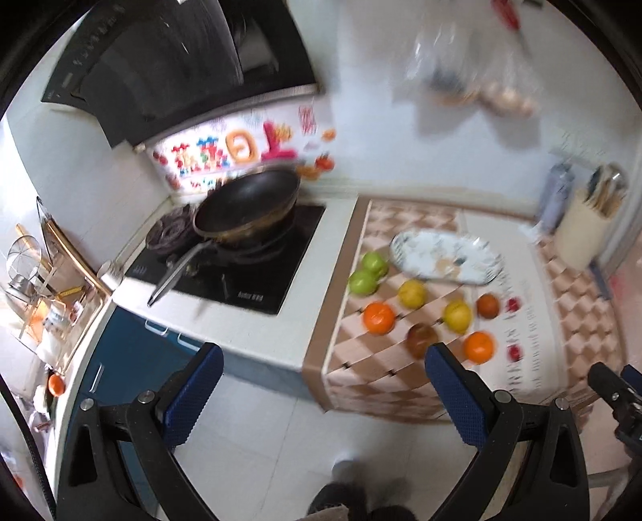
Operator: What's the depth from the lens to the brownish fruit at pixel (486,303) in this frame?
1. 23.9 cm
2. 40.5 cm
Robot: 2.
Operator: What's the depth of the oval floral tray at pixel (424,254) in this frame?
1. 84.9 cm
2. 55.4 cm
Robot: 2.
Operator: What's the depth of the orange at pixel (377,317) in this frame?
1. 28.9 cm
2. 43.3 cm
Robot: 2.
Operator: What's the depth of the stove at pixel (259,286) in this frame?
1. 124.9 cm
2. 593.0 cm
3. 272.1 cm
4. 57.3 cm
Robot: 4.
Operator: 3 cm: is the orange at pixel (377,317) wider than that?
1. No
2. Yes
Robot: 2.
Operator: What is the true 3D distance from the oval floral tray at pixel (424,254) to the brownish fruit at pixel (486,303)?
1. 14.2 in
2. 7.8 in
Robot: 2.
